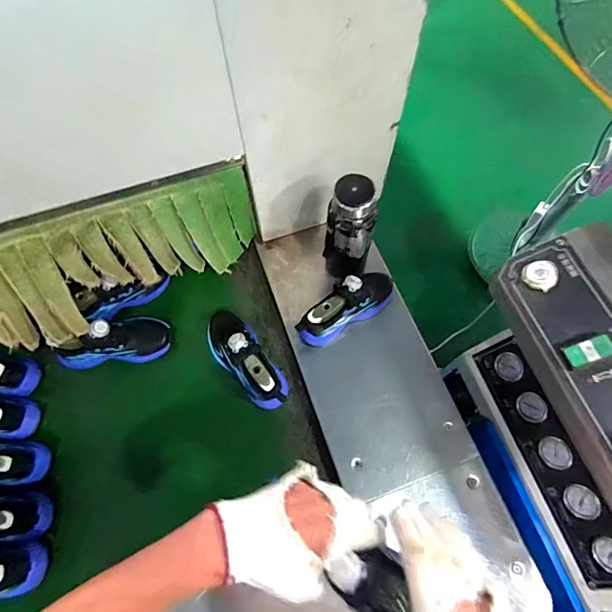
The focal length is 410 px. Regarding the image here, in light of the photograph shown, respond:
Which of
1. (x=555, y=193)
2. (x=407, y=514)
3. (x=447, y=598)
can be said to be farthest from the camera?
(x=555, y=193)

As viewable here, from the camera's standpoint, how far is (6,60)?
1.439 feet

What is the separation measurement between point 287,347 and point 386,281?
9.29 inches

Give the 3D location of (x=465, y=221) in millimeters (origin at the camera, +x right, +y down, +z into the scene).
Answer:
(626, -336, 1602)

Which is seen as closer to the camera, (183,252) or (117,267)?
(117,267)

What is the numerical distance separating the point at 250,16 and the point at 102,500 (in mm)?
794

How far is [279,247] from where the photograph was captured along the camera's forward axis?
2.855ft

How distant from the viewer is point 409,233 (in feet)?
5.302

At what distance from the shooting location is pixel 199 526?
1.213 feet

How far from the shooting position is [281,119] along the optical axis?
0.595m

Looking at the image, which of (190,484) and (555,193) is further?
(555,193)

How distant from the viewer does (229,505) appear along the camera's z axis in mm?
391

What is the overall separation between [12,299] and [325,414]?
55.9 cm

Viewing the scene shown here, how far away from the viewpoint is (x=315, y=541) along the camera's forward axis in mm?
370

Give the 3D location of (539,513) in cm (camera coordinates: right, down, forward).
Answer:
(41.6, 36.8, 74.7)

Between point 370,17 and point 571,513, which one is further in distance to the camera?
point 571,513

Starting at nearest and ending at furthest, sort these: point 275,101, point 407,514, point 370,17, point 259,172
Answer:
point 407,514, point 370,17, point 275,101, point 259,172

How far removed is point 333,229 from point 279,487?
41.5 centimetres

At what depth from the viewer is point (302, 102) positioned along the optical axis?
0.580m

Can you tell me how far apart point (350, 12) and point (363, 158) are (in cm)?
26.6

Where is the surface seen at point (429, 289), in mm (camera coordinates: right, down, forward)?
(484, -67, 1607)

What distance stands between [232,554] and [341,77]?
1.918ft

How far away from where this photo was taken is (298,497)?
40.5 centimetres
